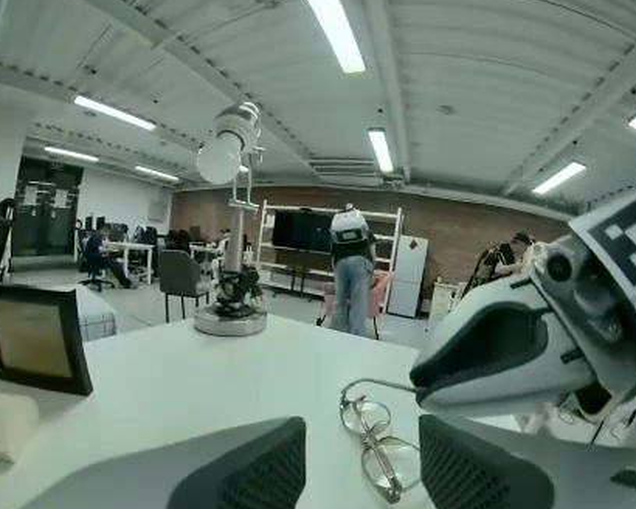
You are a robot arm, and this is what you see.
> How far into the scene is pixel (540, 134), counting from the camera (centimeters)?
Pixel (540, 134) sits about 206.2 cm away.
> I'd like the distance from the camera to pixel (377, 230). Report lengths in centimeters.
461.5 cm.
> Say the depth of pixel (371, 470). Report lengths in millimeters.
It's about 140 mm away.
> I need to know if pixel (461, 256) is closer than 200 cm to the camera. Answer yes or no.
No
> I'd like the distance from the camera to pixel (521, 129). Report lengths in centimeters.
Close to 216.6 cm.
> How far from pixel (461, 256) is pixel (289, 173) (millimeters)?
4150 mm or so.
